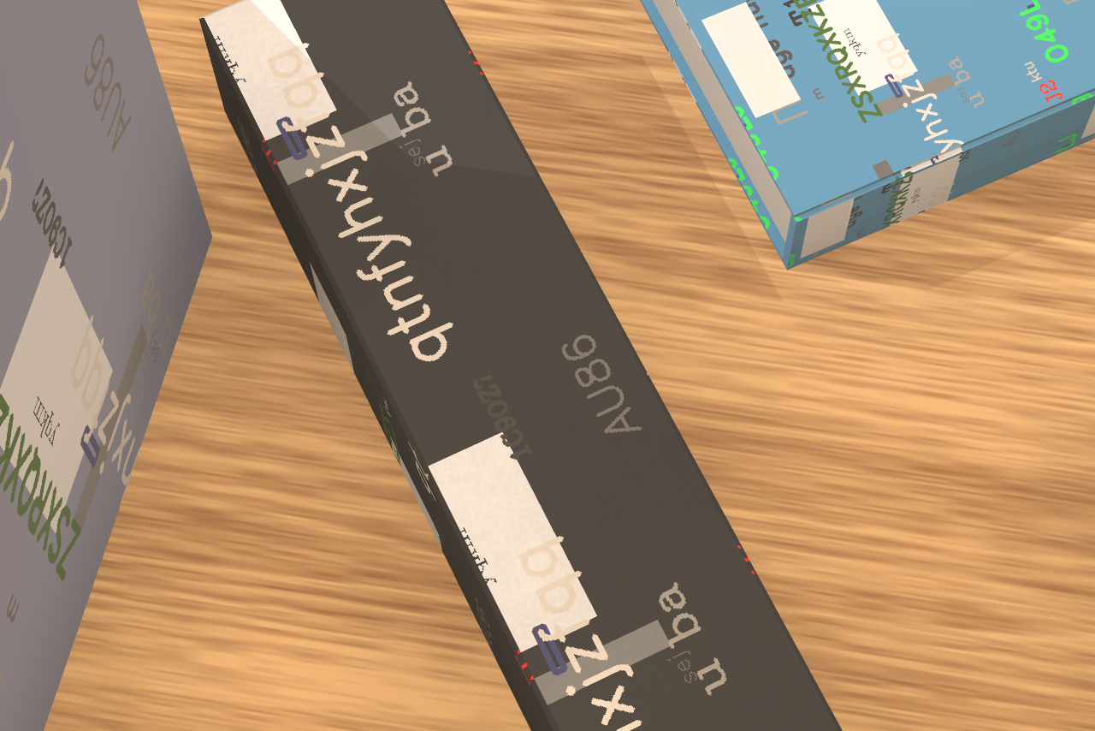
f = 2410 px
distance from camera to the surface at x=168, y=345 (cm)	44
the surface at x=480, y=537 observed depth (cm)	39
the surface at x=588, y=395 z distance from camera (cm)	40
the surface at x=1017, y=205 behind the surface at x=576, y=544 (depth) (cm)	6
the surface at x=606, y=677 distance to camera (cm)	38
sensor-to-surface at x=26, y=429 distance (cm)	37
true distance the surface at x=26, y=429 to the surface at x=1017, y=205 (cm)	19
